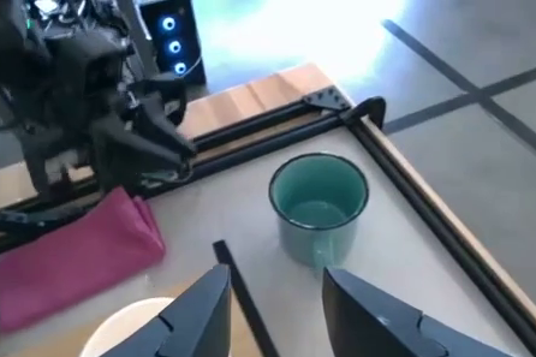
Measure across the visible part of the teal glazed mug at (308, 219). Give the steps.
Actual size ≈ 13.6 cm
Opposite edges: (295, 258), (331, 154)
Apparent size = √((331 - 295)² + (258 - 154)²) = 110 px
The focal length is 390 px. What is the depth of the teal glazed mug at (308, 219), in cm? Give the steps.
Depth = focal length · actual size / apparent size = 390 · 13.6 / 110 = 48.2 cm
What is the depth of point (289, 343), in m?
0.45
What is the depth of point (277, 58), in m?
2.24
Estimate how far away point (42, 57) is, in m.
0.34
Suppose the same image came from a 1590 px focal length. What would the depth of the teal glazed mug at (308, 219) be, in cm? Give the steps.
Depth = focal length · actual size / apparent size = 1590 · 13.6 / 110 = 196.6 cm
